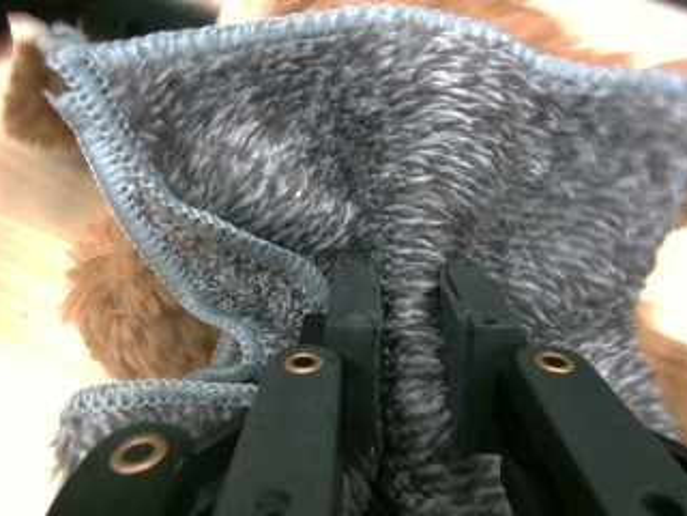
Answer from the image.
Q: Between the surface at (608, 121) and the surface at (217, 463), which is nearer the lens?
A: the surface at (217, 463)
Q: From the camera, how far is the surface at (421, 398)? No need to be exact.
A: 0.10 meters
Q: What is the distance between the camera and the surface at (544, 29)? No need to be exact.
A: 0.31 meters
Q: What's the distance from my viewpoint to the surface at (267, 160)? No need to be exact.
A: 0.13 meters
